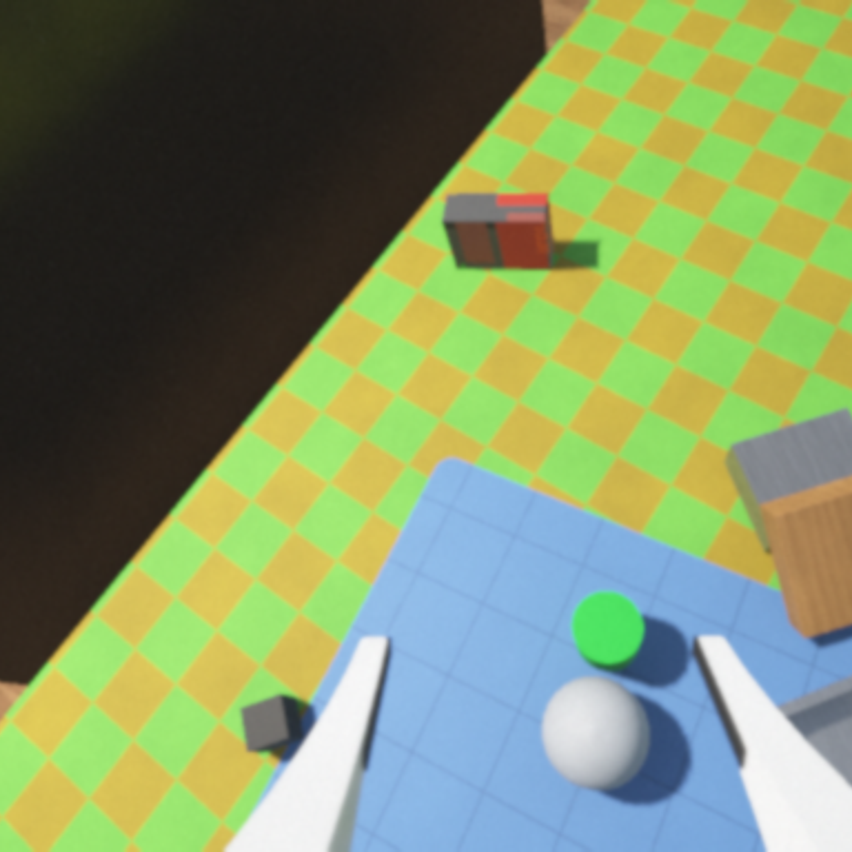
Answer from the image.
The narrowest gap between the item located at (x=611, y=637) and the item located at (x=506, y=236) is 25.1 centimetres.
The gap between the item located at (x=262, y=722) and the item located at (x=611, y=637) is 17.2 centimetres.
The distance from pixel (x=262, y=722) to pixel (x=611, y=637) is 20.6 centimetres.
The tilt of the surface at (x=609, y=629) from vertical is 90°.
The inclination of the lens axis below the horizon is 63°.
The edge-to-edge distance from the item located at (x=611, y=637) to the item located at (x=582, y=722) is 0.6 centimetres.
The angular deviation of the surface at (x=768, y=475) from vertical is 90°.
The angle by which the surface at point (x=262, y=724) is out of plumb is 90°.
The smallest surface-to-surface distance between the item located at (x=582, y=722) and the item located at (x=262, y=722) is 14.5 centimetres.
